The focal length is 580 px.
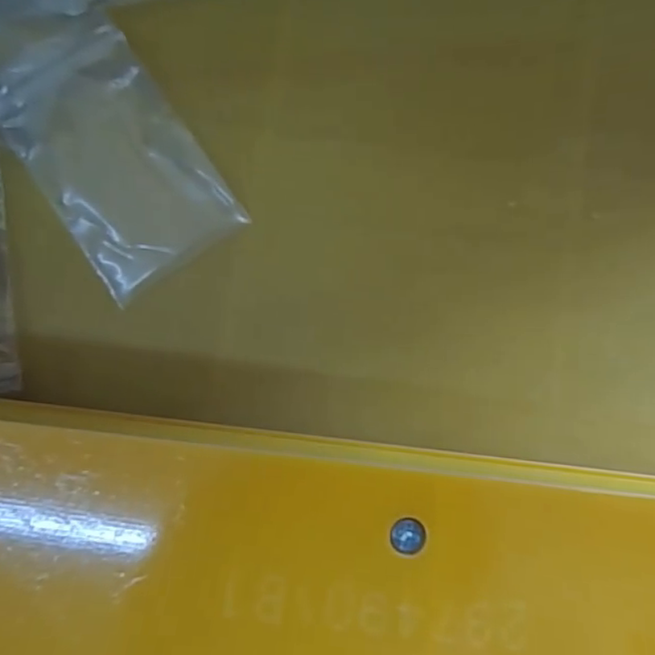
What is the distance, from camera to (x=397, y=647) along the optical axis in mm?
89

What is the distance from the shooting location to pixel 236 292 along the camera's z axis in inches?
5.57

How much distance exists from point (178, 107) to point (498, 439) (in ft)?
0.366

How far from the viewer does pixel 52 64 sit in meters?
0.142

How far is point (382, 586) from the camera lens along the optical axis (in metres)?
0.091

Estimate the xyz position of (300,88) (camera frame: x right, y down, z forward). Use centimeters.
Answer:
(-0.7, -6.1, 14.5)

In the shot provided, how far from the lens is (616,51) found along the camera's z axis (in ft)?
0.475

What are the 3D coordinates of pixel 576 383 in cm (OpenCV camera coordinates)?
(5.9, 1.3, 13.9)

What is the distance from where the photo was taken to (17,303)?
0.141 m

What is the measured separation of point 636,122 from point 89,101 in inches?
5.32

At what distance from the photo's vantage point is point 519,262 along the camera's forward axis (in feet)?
0.463

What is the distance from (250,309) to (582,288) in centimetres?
8.0

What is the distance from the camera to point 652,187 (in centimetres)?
14.1

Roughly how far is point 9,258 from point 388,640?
0.392 feet

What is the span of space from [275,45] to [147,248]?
6.1cm

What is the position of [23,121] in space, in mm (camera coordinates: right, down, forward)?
(-75, -51, 141)

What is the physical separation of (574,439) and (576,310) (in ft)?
0.101

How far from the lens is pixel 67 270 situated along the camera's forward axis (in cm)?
14.1
